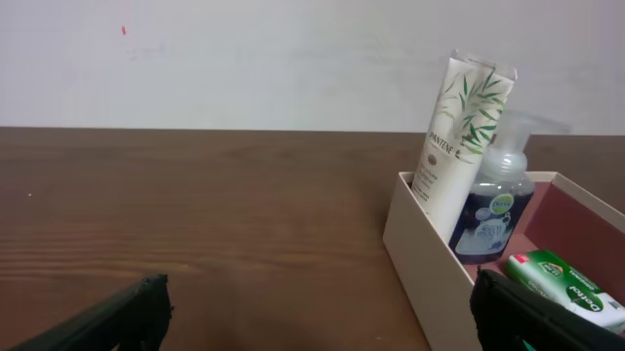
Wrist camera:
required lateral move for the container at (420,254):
right
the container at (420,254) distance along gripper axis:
5.6 in
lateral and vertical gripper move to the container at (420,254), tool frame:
right 3.6 in; down 4.2 in
